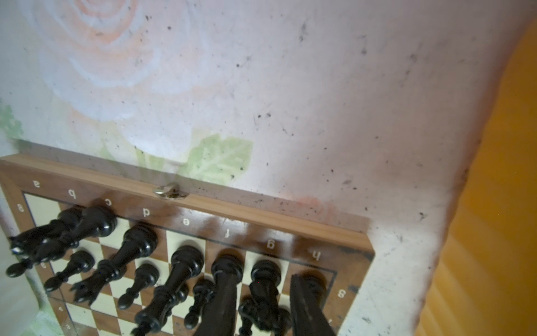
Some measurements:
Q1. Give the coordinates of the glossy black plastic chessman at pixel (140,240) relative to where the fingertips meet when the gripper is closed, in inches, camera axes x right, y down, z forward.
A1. (-2.8, -0.6, 0.7)

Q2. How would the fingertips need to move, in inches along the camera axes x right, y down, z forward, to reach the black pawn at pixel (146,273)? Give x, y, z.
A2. (-3.0, 0.4, 1.2)

